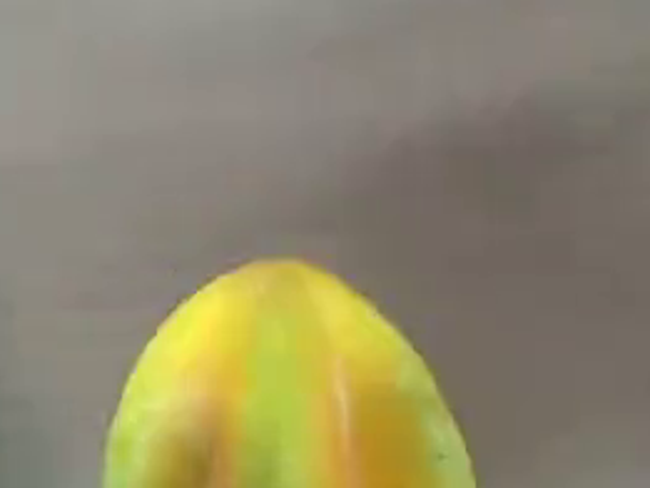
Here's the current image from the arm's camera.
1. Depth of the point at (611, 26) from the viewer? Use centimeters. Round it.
44
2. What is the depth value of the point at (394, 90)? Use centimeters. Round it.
45
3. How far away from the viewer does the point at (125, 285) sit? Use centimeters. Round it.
50
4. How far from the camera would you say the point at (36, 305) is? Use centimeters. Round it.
51
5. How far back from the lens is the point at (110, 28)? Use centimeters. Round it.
45
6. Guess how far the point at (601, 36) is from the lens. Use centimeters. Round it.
44
